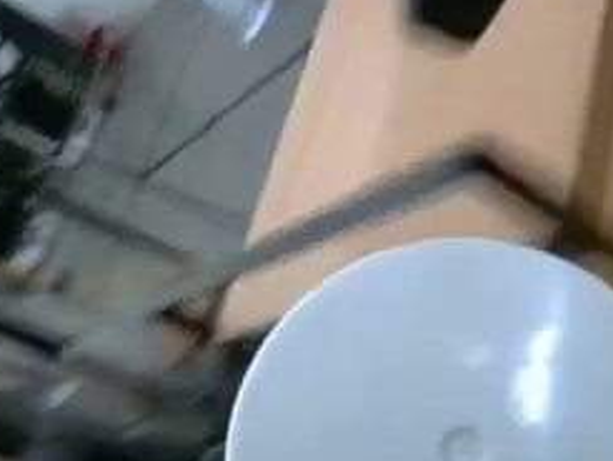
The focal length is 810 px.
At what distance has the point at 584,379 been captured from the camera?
0.207 ft

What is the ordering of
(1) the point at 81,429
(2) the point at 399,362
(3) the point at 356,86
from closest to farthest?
(2) the point at 399,362 → (3) the point at 356,86 → (1) the point at 81,429

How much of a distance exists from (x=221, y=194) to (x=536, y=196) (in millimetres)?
3666

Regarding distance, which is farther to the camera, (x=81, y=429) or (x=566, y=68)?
(x=81, y=429)

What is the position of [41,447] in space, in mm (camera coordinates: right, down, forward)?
(-730, 601, 2247)

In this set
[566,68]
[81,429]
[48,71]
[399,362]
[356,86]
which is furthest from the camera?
[48,71]

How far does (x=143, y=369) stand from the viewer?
3217 millimetres

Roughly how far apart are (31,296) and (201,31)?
2849mm

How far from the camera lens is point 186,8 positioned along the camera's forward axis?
5.14 meters

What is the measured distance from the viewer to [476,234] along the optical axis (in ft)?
0.71

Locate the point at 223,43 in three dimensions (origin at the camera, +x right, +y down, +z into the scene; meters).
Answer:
(-0.468, -1.074, 4.899)

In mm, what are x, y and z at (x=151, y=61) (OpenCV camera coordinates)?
(-904, -985, 4989)

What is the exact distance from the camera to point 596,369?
0.06 metres

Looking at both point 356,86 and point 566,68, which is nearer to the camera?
point 566,68

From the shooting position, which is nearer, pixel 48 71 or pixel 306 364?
pixel 306 364

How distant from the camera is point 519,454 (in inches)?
2.38

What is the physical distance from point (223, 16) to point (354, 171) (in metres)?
4.64

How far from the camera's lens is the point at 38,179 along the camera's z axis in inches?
113.68

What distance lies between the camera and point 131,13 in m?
4.87

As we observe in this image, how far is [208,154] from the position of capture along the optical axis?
4236 mm

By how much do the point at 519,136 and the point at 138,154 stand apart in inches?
186.43

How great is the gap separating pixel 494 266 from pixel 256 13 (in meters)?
4.73

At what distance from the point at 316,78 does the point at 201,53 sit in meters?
4.96
